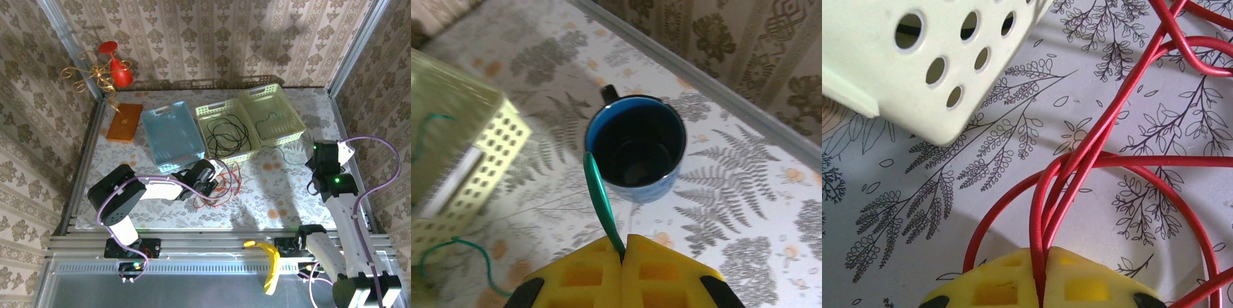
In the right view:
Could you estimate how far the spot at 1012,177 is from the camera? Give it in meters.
0.103
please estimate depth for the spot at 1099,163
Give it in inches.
3.8
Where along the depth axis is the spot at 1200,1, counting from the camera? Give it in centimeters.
11.4
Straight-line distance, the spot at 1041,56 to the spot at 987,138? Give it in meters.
0.040
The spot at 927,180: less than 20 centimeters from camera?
yes
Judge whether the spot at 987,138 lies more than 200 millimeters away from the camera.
no
